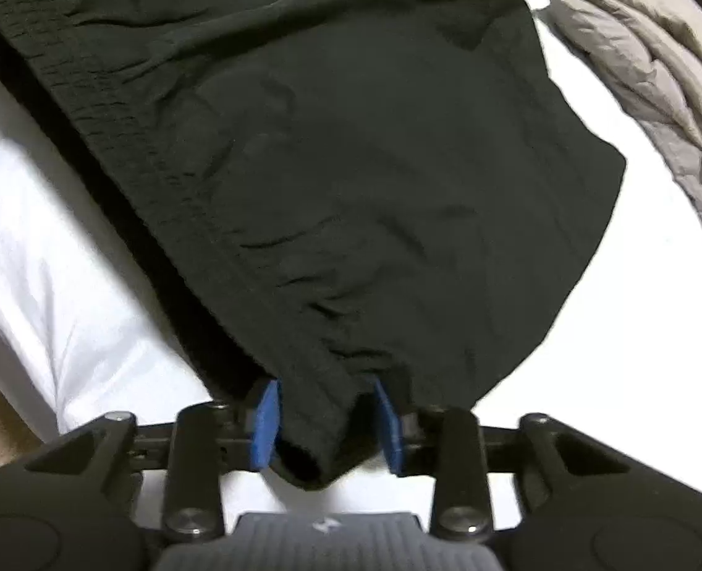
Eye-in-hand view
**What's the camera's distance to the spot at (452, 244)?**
That's 22.9cm.

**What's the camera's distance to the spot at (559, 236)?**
That's 28.6cm.

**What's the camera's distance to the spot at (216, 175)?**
That's 19.6cm.

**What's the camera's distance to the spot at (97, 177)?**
That's 16.8cm.

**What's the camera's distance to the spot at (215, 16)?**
That's 22.4cm.

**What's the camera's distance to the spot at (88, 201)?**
That's 16.7cm.

